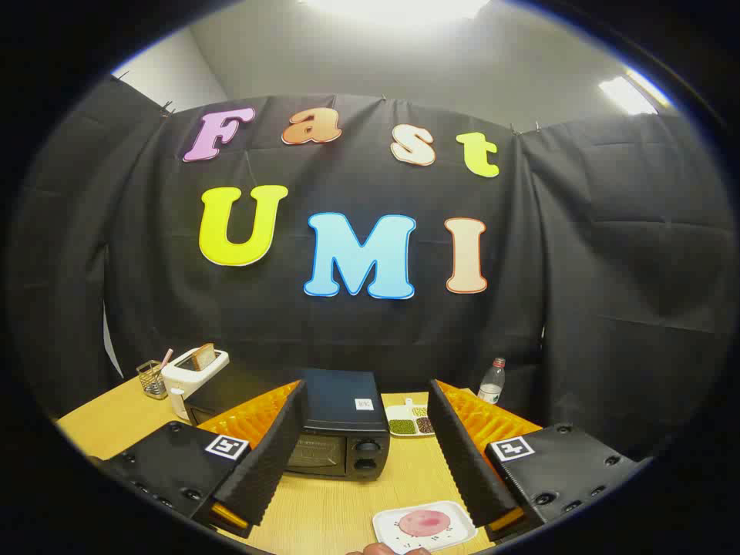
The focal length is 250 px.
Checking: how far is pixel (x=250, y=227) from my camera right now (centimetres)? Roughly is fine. 73 centimetres
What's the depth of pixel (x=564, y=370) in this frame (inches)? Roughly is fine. 24 inches
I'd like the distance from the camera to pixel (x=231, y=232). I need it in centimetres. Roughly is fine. 72 centimetres
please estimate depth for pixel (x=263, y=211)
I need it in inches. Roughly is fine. 29 inches
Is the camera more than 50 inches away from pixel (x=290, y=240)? nope
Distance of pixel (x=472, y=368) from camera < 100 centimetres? yep
